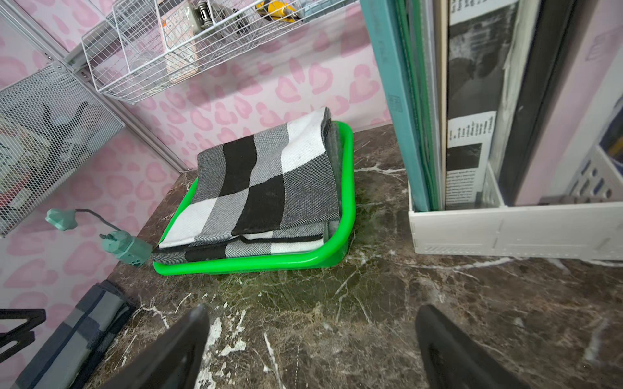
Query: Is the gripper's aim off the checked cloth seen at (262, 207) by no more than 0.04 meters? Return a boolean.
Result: False
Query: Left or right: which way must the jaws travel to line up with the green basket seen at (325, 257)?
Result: Right for the green basket seen at (325, 257).
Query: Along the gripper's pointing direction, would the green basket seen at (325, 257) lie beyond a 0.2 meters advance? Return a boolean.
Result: False
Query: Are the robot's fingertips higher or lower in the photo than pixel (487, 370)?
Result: The robot's fingertips are higher in the photo.
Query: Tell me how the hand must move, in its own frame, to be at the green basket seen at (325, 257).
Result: The TCP reaches the green basket seen at (325, 257) after a tool-frame translation of 0.017 meters right, 0.084 meters down and 0.133 meters forward.
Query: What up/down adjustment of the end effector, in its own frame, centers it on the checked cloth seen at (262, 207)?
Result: For the arm to point straight at the checked cloth seen at (262, 207), its up/down shift in the tool frame is 0.075 meters down.
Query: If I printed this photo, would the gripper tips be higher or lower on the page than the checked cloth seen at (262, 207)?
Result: The gripper tips are lower in the photo.
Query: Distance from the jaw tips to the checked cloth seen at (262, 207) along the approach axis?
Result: The checked cloth seen at (262, 207) is 0.225 meters ahead.
